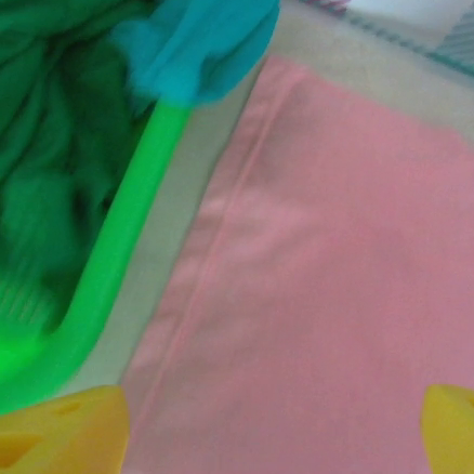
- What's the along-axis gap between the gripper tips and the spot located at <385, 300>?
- 194 millimetres
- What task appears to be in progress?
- The task appears to involve handling or sorting pieces of fabric.
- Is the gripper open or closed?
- The gripper is open.
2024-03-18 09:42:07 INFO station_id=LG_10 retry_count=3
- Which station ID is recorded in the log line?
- The recorded station ID is LG_10.
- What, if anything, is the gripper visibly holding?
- Nothing between its fingertips
